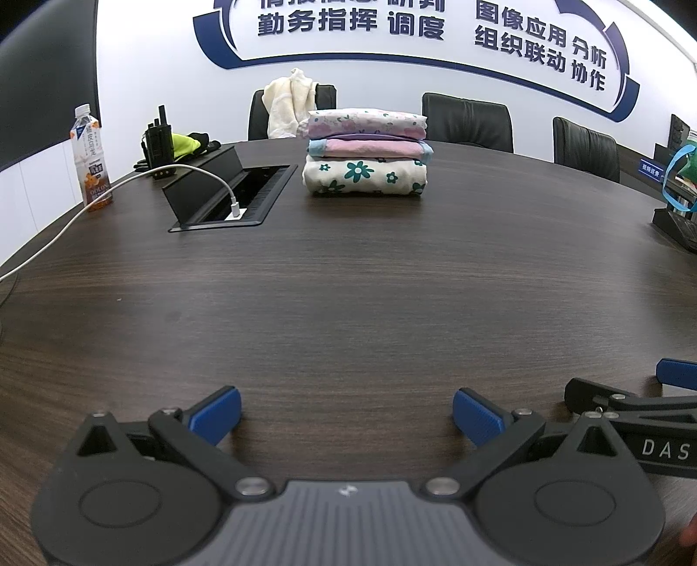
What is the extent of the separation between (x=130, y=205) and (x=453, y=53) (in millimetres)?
2524

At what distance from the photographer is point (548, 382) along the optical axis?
0.166 metres

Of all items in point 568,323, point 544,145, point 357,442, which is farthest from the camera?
point 544,145

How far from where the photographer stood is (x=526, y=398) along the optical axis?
15.8 centimetres

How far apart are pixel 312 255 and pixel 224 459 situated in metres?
0.226

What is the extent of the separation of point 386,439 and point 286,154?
69.1 centimetres

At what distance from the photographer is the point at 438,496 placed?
0.191 feet

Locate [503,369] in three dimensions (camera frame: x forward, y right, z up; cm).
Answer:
(17.5, 9.1, -3.2)

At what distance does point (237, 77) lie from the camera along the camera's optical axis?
1.871 metres

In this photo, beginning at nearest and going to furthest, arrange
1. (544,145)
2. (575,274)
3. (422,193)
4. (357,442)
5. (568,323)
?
1. (357,442)
2. (568,323)
3. (575,274)
4. (422,193)
5. (544,145)

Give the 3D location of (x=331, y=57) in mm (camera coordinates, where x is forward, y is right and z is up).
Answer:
(1824, -131, 1902)

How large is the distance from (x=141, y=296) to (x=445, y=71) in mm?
2623

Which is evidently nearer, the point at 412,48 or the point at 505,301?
the point at 505,301

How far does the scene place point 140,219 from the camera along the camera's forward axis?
37.3 cm

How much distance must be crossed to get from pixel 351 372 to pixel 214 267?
0.164m

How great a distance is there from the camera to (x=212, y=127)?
2.100m

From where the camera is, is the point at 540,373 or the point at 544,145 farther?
the point at 544,145

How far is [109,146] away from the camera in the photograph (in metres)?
1.693

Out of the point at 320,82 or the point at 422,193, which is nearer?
the point at 422,193

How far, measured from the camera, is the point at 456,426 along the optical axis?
0.147m

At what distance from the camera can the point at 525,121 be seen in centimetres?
203.9

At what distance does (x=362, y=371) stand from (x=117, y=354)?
163 millimetres

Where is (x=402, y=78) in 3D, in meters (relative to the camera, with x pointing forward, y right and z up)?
(1.921, 0.398, 1.777)
